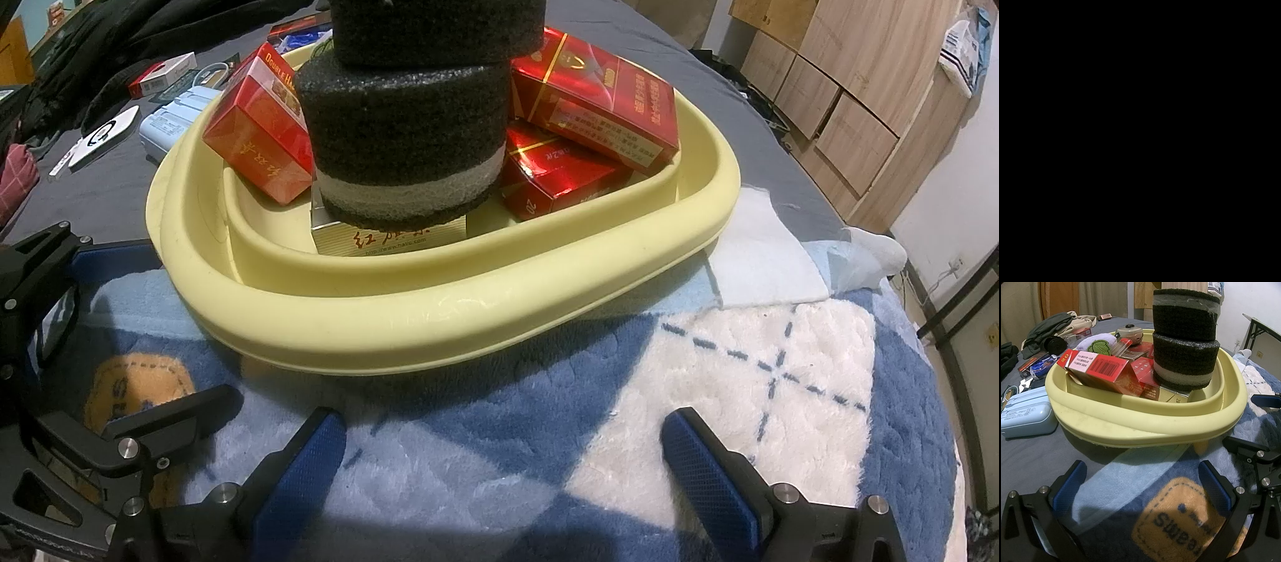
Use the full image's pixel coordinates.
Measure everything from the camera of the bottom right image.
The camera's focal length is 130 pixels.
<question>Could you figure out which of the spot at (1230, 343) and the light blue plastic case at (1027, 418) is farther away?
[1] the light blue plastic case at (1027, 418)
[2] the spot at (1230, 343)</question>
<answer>[2]</answer>
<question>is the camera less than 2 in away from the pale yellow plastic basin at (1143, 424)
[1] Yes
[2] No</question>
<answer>[2]</answer>
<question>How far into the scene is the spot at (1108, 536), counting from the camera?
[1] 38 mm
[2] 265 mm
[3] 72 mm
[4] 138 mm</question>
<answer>[3]</answer>
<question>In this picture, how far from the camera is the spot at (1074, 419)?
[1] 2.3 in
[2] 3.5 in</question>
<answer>[2]</answer>
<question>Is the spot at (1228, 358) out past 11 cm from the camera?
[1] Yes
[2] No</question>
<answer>[1]</answer>
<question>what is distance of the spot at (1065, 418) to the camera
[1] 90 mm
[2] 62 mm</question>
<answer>[1]</answer>
